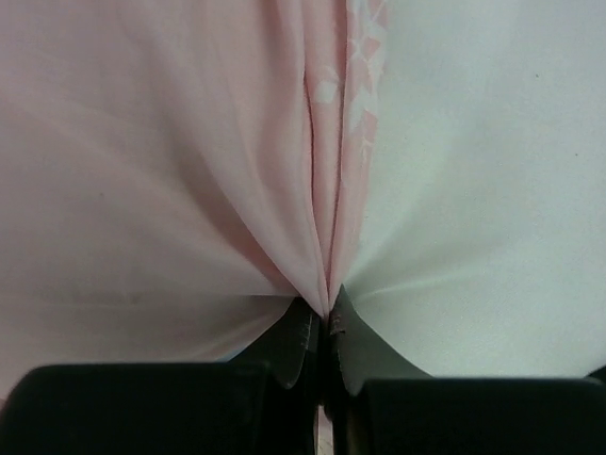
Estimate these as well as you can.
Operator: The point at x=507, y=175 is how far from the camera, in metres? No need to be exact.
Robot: About 0.15 m from the camera.
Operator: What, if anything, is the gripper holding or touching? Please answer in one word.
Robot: Fabric
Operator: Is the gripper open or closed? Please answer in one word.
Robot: Closed
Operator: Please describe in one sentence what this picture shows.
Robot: The picture shows a black gripper pinching gathered pink and white fabric, part of which bears a pattern of pale shapes.
